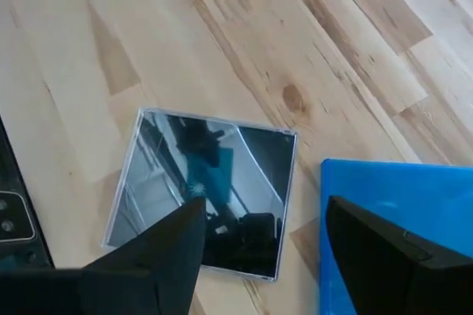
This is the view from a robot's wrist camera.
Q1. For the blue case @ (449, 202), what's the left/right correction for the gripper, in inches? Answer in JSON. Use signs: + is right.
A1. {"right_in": 6.2}

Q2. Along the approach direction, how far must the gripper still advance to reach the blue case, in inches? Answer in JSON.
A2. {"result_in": 4.1}

